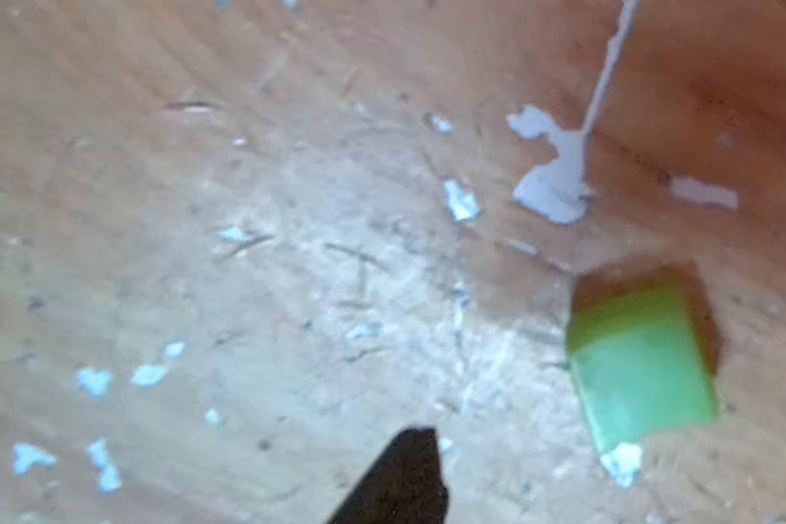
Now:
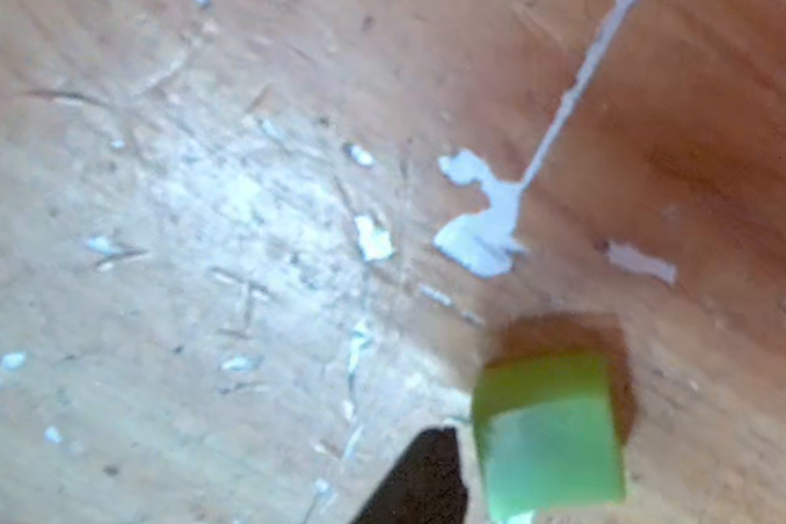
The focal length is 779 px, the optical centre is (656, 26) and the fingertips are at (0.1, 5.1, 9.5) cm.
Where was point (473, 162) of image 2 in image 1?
[538, 117]
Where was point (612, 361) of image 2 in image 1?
[691, 293]
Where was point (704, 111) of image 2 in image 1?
[738, 39]
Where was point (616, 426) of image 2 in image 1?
[703, 358]
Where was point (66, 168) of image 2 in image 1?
[200, 170]
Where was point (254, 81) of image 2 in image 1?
[343, 69]
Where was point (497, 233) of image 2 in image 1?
[569, 180]
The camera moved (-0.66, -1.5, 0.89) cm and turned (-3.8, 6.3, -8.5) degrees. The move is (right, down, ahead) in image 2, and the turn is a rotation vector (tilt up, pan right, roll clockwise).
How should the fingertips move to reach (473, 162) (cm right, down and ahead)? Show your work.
Same point in image 1: (538, 117)
Lens distortion: small
With the camera's turn undone = (538, 117) rotated by (3.8, -6.3, 8.5) degrees = (441, 41)
Shift in y = 41 - 162 = -121 px
Pixels from centre = 41 - 26 = 15 px
Depth = (focal length * move down - pixels from centre * move ahead) / shift = (779 * (-1.5) - 15 * 0.89) / (-121) = (-1168.5 - 13.35) / (-121) = -1181.85 / (-121) = 9.8 cm
Right of the camera = (x - centre x) * depth / focal length = (473 - 656) * 9.8 / 779 = -2.3 cm
Down from the camera = (y - centre y) * depth / focal length = (162 - 26) * 9.8 / 779 = 1.7 cm
From the fingertips = (right, down, depth) - fingertips = (-2.3, 1.7, 9.8) - (0.1, 5.1, 9.5) = (-2.4, -3.4, 0.3) cm
Between the fingers? no
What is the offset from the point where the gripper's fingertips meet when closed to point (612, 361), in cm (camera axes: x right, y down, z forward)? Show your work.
Same point in image 1: (691, 293)
Lens distortion: small
With the camera's turn undone = (691, 293) rotated by (3.8, -6.3, 8.5) degrees = (570, 233)
Shift in y = 233 - 361 = -128 px
Pixels from centre = 233 - 26 = 207 px
Depth = (focal length * move down - pixels from centre * move ahead) / shift = (779 * (-1.5) - 207 * 0.89) / (-128) = (-1168.5 - 184.23) / (-128) = -1352.73 / (-128) = 10.6 cm
Right of the camera ≈ -0.6 cm
Down from the camera ≈ 4.2 cm
From the fingertips = (right, down, depth) - fingertips = (-0.6, 4.2, 10.6) - (0.1, 5.1, 9.5) = (-0.7, -0.9, 1.1) cm
Between the fingers? maybe
